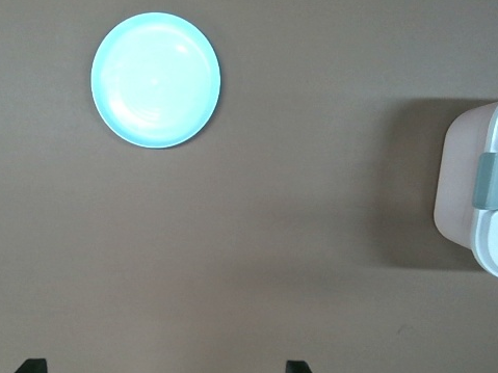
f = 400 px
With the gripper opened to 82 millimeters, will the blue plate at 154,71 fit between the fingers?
no
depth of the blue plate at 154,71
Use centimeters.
58.1
